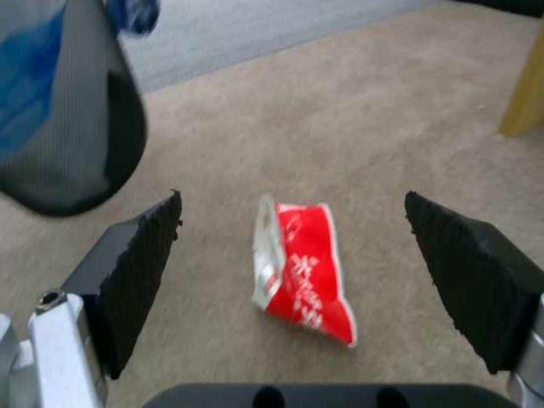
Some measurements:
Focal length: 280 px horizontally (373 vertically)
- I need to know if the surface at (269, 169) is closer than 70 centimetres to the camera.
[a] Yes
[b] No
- a
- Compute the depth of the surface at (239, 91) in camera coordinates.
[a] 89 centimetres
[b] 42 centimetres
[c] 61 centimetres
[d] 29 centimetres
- c
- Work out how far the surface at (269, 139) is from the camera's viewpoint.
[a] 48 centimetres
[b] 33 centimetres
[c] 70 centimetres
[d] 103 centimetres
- a
